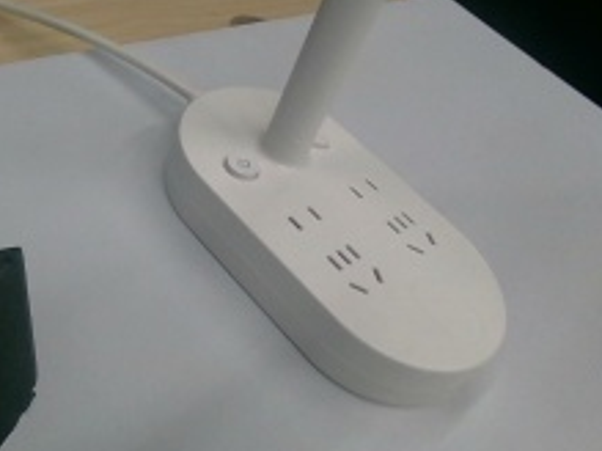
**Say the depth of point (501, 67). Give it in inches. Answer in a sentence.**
Point (501, 67) lies at roughly 21.1 inches from the camera.

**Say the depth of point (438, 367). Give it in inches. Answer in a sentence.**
Point (438, 367) lies at roughly 9.0 inches from the camera.

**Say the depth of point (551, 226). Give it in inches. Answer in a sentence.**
Point (551, 226) lies at roughly 15.3 inches from the camera.

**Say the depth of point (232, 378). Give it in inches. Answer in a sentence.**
Point (232, 378) lies at roughly 8.9 inches from the camera.

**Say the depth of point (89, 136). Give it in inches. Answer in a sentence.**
Point (89, 136) lies at roughly 11.2 inches from the camera.

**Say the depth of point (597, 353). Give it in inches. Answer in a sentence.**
Point (597, 353) lies at roughly 12.7 inches from the camera.

